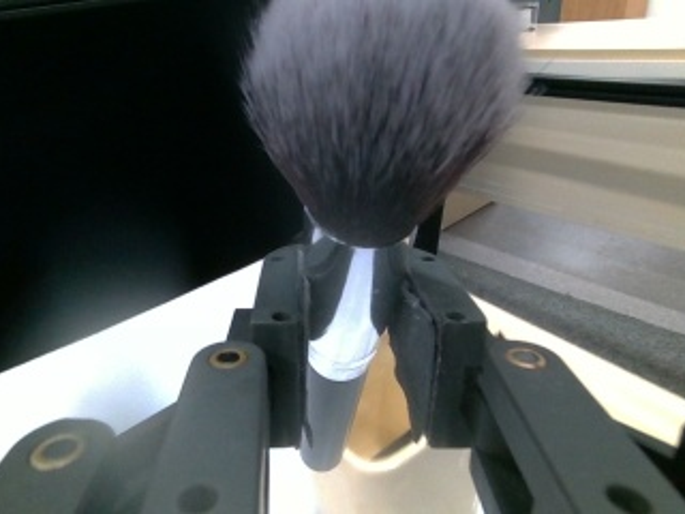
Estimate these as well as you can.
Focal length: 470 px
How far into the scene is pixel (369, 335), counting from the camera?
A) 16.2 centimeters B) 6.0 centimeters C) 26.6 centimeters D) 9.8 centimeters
D)
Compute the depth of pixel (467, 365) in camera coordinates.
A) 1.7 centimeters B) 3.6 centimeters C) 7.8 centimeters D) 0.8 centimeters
C)
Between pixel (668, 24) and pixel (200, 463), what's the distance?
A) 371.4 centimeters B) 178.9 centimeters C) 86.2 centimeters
B)
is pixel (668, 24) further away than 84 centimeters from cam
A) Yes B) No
A)
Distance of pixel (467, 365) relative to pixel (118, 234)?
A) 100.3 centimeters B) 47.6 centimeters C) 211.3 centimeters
A)
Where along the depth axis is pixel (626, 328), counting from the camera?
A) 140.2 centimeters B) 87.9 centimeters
A)
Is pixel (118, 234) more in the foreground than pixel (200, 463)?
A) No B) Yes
A)
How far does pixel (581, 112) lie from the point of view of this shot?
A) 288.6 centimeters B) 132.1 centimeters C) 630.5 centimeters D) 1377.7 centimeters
B)
